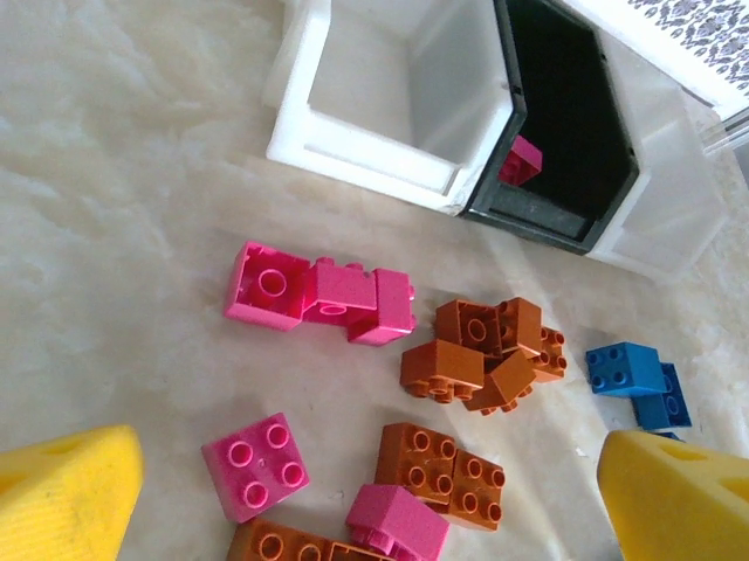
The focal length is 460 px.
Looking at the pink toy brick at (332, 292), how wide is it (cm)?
3.4
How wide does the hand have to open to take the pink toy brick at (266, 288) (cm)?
3.3
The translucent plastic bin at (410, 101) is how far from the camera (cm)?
33.5
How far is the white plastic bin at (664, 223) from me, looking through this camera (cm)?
40.2
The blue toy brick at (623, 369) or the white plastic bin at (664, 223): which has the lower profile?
blue toy brick
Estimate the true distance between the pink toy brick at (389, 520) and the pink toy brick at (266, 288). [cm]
11.1
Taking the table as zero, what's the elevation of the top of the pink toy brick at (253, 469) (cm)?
2.4
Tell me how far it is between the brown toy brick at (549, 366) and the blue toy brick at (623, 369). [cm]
6.8
